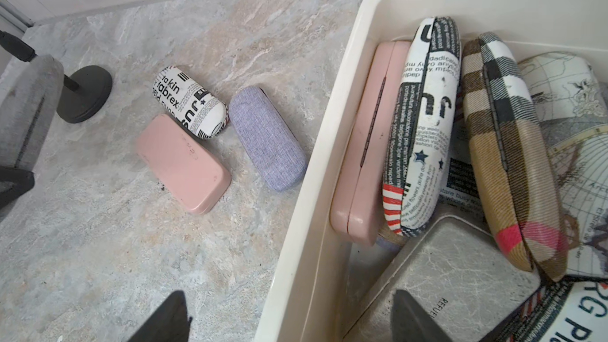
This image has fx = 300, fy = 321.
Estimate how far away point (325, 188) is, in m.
0.204
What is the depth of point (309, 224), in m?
0.187
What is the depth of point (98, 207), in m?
0.463
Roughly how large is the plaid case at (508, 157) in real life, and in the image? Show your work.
True span ≈ 14.5 cm
Edge pixels: (478, 37), (535, 262)
Span in the image = sqrt((535 - 478)^2 + (262 - 37)^2) = 232 px
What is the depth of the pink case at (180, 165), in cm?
39.8
